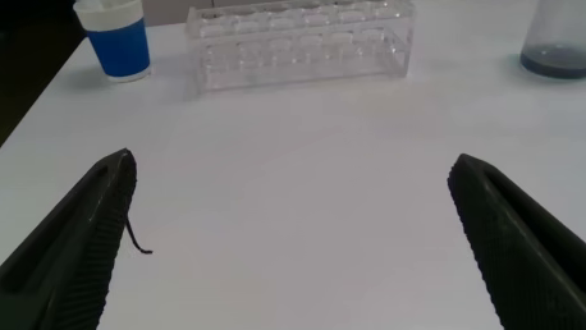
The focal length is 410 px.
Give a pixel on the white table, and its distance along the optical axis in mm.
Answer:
(287, 182), 342 mm

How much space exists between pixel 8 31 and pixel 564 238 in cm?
367.7

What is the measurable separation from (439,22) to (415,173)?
1.094ft

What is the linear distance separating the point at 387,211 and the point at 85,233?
0.259 m

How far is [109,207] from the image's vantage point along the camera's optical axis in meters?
0.095

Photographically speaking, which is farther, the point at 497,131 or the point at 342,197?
the point at 497,131

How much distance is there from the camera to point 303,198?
1.071 feet

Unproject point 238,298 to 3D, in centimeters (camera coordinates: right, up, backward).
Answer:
(-3.4, -8.5, -25.6)

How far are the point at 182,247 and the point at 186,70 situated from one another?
29.1 cm

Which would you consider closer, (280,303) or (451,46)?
(280,303)

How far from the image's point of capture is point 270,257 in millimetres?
281

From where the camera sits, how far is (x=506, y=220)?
0.096 meters

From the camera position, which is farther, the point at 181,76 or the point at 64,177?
the point at 181,76

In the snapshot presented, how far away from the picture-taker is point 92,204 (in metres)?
0.090

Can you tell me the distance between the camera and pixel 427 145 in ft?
1.238

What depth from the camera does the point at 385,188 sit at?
1.095 feet

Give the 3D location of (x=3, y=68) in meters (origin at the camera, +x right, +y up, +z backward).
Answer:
(-1.788, 0.599, -2.403)

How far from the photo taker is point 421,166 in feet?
1.158
